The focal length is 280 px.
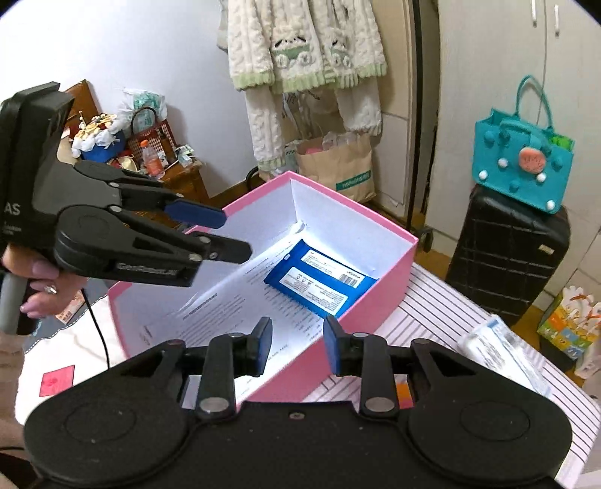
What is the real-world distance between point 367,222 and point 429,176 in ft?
3.265

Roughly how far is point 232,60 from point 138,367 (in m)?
0.920

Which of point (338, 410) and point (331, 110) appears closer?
point (338, 410)

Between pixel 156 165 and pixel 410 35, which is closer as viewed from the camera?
pixel 410 35

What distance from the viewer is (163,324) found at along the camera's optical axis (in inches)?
13.92

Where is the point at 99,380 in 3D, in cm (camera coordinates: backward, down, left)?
(-5.6, 3.2, 5.3)

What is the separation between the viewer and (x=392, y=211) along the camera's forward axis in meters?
1.431

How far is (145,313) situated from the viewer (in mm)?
331

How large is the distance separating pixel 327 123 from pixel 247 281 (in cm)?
119.7

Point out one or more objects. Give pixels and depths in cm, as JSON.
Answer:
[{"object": "cluttered wooden stand", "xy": [187, 180], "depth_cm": 106.1}, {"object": "printed sheet", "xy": [240, 305], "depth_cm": 37.4}, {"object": "box", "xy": [369, 307], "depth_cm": 25.8}]

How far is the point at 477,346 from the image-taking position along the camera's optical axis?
9.28 inches

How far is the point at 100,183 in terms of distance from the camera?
0.157 metres

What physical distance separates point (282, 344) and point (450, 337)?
0.689 feet

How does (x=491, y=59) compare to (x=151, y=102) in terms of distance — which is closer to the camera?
(x=491, y=59)

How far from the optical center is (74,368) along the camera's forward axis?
0.572m

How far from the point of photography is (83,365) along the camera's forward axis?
0.574 metres

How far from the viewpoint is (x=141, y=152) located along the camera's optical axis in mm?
1045

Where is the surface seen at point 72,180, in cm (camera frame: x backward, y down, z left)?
(-13.8, -5.5, 15.2)
